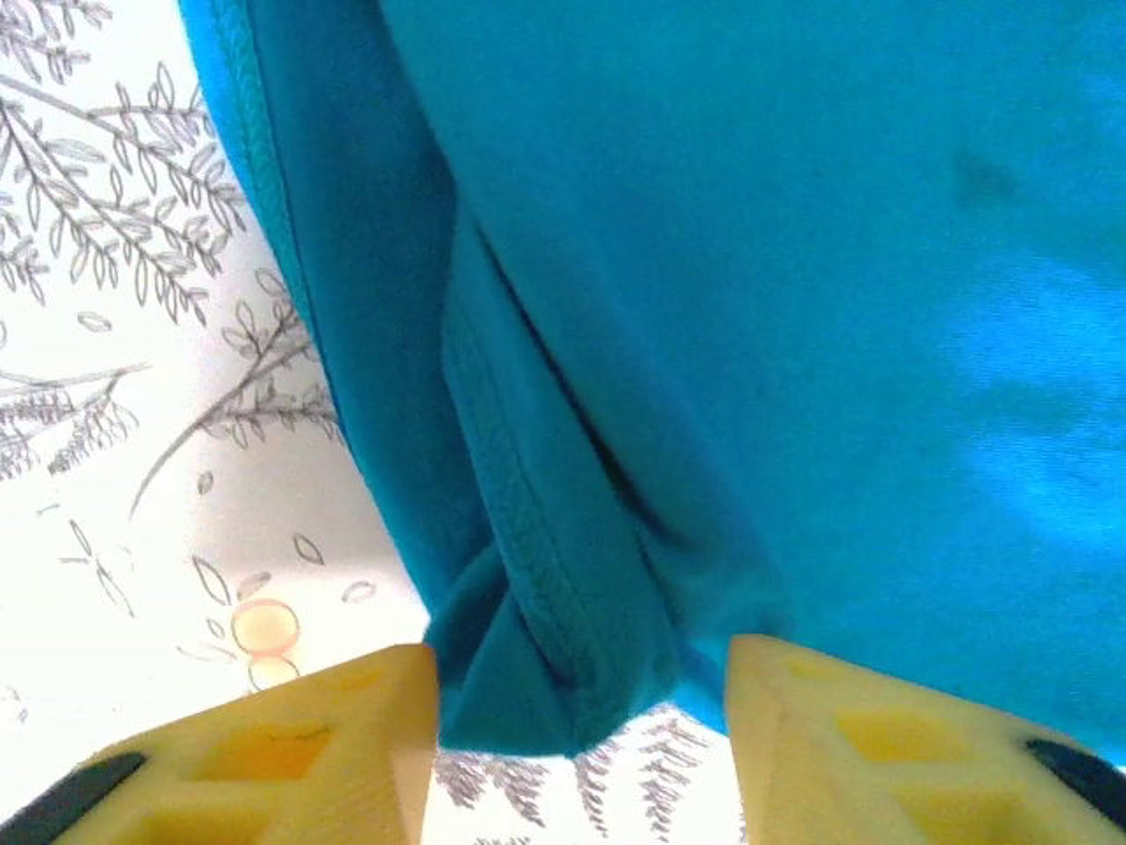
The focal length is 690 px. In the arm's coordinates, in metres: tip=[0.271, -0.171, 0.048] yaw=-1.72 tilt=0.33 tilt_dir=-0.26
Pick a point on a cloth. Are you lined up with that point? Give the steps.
Cloth: pixel (729, 300)
Where the gripper would land: (580, 656)
Error right in the image: about 0.027 m
Error up in the image: about 0.052 m
Image right, in the arm's axes = (cos(yaw), sin(yaw)) = (cos(-1.72), sin(-1.72)) = (-0.149, -0.989)
Image up, in the arm's axes = (-sin(yaw), cos(yaw)) = (0.989, -0.149)
Move = error right * image right + error up * image up = 0.027 * (-0.149, -0.989) + 0.052 * (0.989, -0.149) = (0.047, -0.034) m
Target = tip + move = (0.271, -0.171) + (0.047, -0.034) = (0.318, -0.205) m
Length of the move = sqrt(0.047^2 + (-0.034)^2) = 0.058 m
Lined up (within 0.02 m)? 0.058 >= 0.02, so no
